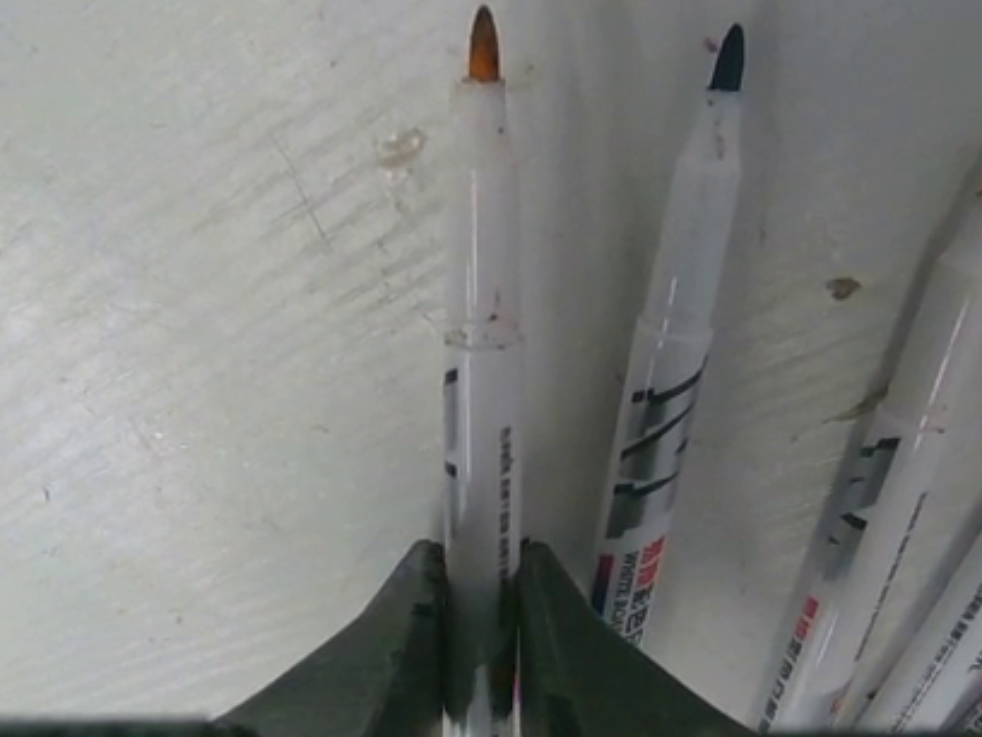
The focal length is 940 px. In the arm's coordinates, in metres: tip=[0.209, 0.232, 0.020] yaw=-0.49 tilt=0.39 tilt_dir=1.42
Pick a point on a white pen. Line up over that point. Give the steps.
White pen: at (672, 333)
Where the gripper would land: (483, 560)
Error right in the picture ≈ 0.026 m
Error up in the picture ≈ 0.042 m
Picture right, in the arm's axes = (cos(yaw), sin(yaw)) = (cos(-0.49), sin(-0.49)) = (0.882, -0.471)
Picture up, in the arm's axes = (-sin(yaw), cos(yaw)) = (0.471, 0.882)
Move = error right · picture right + error up · picture up = 0.026 · (0.882, -0.471) + 0.042 · (0.471, 0.882) = (0.043, 0.025) m
Target = tip + move = (0.209, 0.232) + (0.043, 0.025) = (0.252, 0.257) m
Length of the move = √(0.043² + 0.025²) = 0.050 m
Lined up before moving (within 0.02 m)? 0.050 ≥ 0.02, so no
